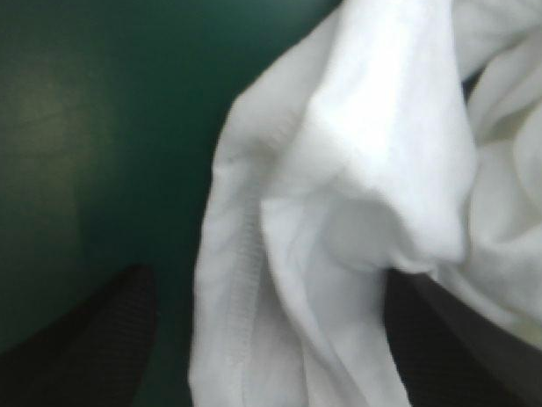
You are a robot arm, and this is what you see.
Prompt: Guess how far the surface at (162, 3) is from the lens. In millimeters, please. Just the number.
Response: 104

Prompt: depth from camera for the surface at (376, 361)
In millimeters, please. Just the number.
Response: 132

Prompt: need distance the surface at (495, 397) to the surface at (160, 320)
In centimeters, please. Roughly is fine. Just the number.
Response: 10

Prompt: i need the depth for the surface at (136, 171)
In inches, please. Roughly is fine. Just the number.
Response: 5

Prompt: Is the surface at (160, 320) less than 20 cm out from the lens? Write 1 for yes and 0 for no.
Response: 1

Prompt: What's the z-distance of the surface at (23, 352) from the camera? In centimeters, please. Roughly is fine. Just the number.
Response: 8

